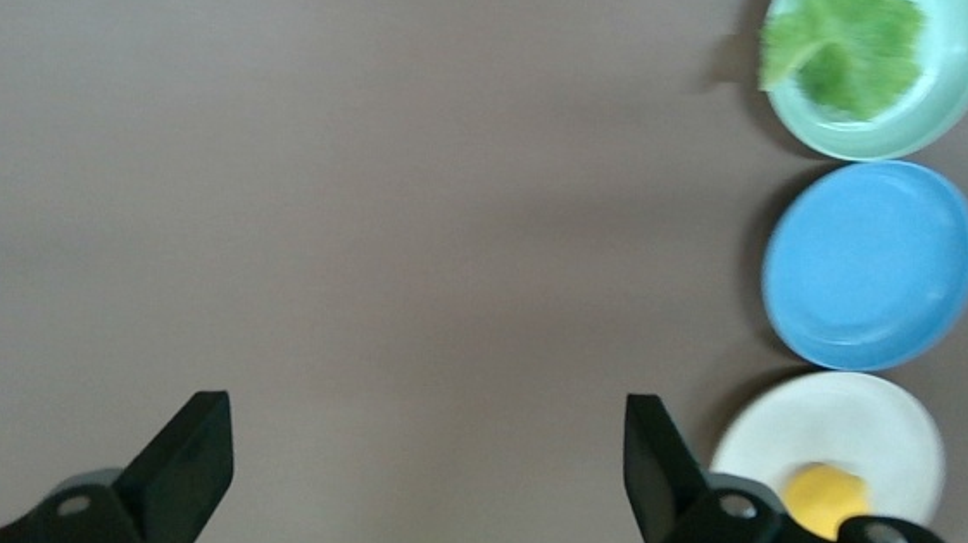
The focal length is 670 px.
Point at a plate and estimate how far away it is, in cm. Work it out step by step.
Location: (872, 259)
Edges: (871, 162), (871, 369)
Apparent size = 369 - 162 = 207 px
Real size ≈ 19.6 cm
Depth = focal length · real size / apparent size = 670 · 19.6 / 207 = 63.4 cm
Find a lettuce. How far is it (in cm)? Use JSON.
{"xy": [849, 35], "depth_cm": 55.1}
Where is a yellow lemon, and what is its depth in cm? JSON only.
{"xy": [822, 495], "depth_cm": 61.8}
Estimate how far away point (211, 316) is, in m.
0.58
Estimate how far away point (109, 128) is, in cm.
54.3
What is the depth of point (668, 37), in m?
0.56
